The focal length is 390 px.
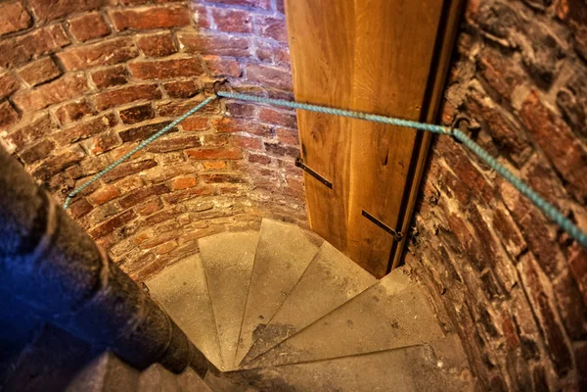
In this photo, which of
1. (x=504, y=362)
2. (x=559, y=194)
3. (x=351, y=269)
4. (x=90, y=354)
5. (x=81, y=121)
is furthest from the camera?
(x=351, y=269)

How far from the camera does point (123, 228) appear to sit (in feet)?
7.12

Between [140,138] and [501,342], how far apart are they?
1.69 m

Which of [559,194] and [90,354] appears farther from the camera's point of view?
[90,354]

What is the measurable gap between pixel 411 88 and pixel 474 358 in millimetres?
1057

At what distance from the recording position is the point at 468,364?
5.17ft

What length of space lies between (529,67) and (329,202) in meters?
1.15

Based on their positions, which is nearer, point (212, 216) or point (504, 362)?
point (504, 362)

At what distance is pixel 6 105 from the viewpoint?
144 cm

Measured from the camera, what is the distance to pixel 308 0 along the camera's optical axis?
3.93 ft

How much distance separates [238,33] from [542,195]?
1.17 metres

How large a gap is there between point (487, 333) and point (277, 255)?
3.99 ft

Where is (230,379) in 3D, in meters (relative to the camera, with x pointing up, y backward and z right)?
(-0.75, -1.60, -0.26)

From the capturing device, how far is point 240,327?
2.19 metres

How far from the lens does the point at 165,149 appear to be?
1.98 metres

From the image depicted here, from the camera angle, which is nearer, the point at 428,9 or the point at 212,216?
the point at 428,9

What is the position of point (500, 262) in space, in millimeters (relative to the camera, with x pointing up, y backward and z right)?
(-195, -1159, 610)

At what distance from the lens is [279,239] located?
93.0 inches

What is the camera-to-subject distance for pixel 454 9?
3.09 ft

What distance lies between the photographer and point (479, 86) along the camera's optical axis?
101 centimetres

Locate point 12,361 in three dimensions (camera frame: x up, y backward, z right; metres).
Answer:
(-0.44, -1.04, -0.74)

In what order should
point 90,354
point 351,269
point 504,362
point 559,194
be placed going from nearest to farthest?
point 559,194, point 90,354, point 504,362, point 351,269

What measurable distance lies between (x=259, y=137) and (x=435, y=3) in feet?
3.68
